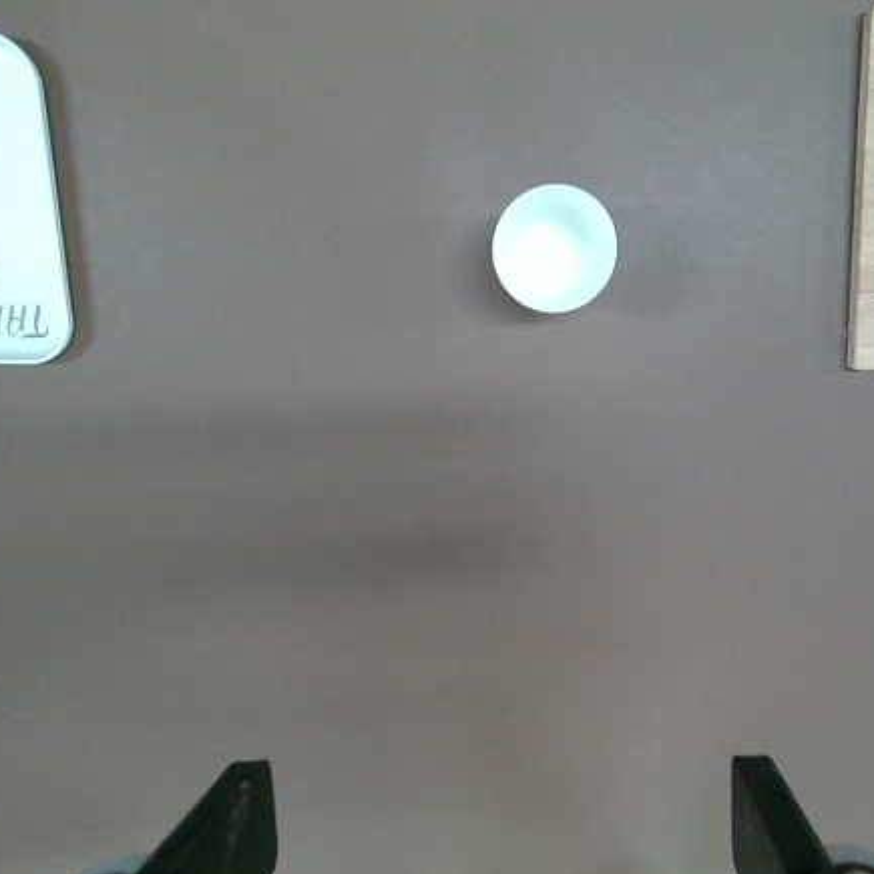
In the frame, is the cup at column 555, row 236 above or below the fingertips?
The cup at column 555, row 236 appears above the fingertips in the frame.
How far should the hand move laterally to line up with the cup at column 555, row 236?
Should be 1.6 cm right.
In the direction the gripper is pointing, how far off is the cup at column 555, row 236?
37.0 cm ahead.
